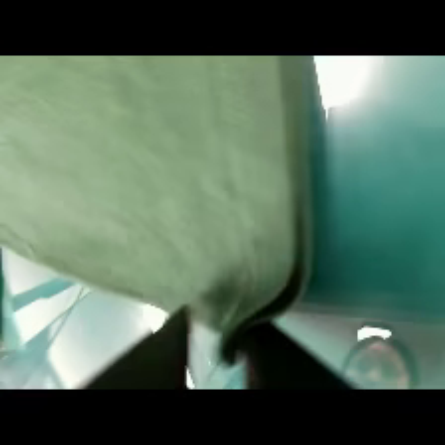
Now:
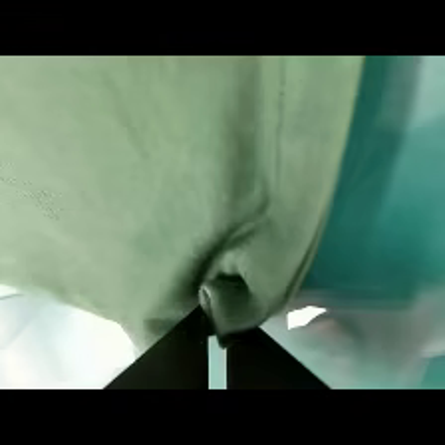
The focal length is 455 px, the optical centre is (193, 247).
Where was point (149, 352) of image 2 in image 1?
on the gripper
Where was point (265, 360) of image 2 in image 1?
on the gripper
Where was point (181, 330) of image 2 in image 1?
on the gripper
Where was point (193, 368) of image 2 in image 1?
on the gripper
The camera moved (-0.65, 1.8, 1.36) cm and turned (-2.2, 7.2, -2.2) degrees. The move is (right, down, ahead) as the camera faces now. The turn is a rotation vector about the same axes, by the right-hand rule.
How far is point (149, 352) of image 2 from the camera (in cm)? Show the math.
In image 1: it moves with the camera, so can't triangulate
Estimated depth ≈ 12.5 cm
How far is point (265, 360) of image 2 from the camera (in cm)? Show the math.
In image 1: it moves with the camera, so can't triangulate
Estimated depth ≈ 11.8 cm
